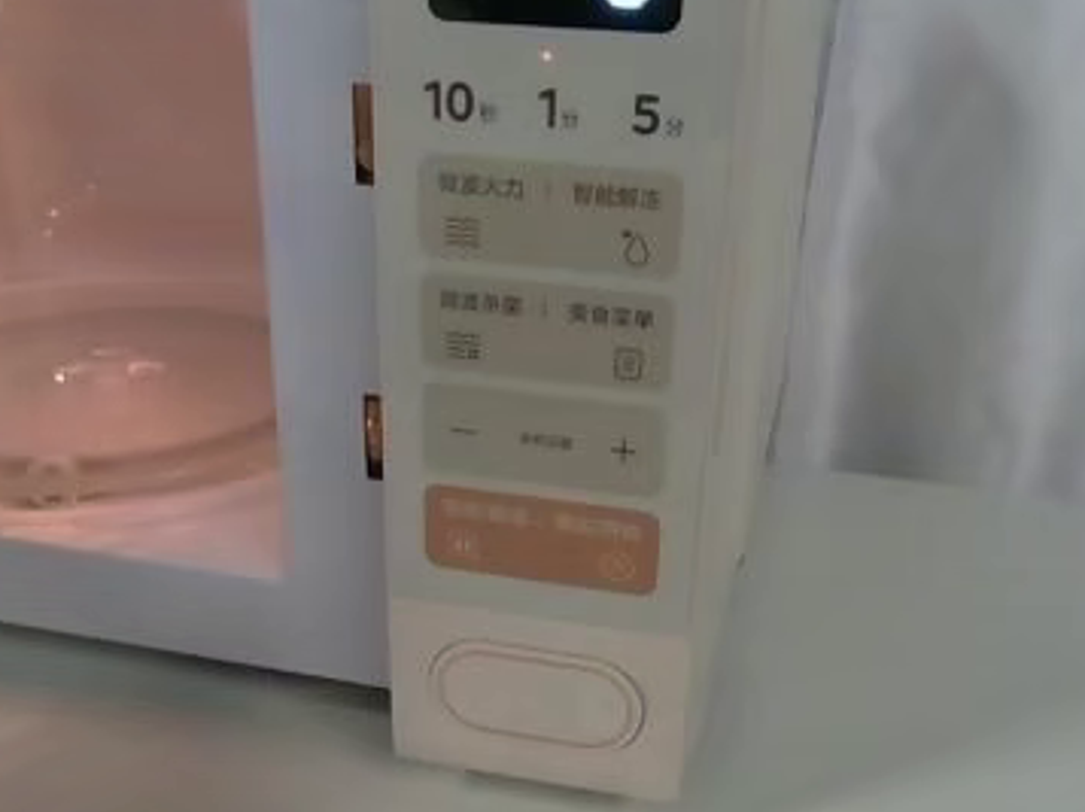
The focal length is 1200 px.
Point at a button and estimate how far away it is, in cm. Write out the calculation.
Location: (515, 691)
Endpoints: (433, 677), (643, 712)
Span in the image = √((643 - 433)² + (712 - 677)²) = 213 px
Real span ≈ 5.6 cm
Depth = focal length · real span / span in the image = 1200 · 5.6 / 213 = 31.5 cm
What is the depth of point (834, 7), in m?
0.549
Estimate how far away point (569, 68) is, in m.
0.246
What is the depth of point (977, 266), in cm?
58.0
